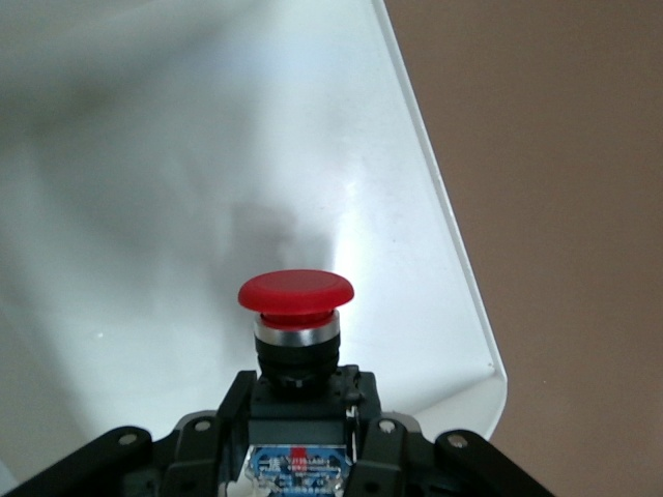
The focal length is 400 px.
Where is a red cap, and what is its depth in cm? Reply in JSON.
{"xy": [293, 299], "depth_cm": 13.0}
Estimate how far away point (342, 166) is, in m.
0.218
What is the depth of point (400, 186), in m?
0.226
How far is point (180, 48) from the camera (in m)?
0.192
